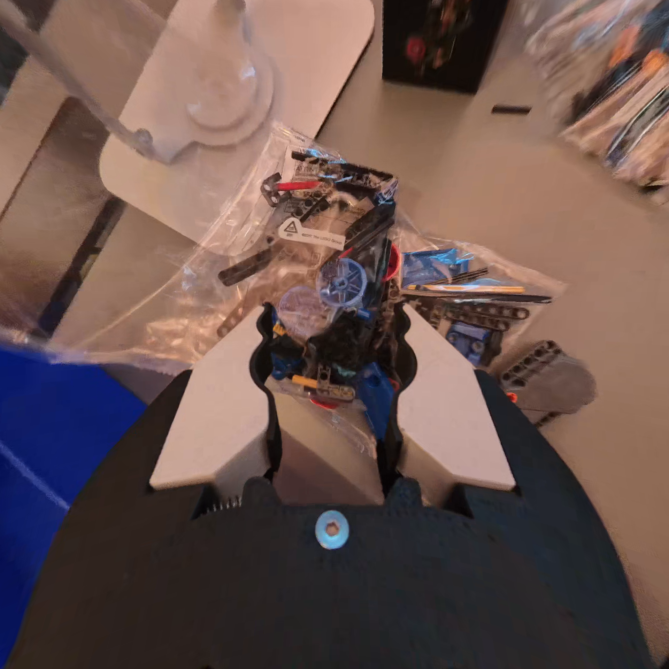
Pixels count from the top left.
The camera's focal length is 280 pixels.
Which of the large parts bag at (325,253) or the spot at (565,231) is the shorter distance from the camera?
large parts bag at (325,253)

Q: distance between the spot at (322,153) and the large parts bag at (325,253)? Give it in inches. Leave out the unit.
3

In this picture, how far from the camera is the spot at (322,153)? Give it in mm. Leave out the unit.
180

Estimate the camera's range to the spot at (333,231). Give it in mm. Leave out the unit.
164

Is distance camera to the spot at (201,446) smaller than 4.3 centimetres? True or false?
false

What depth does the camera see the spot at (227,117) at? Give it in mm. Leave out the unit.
220

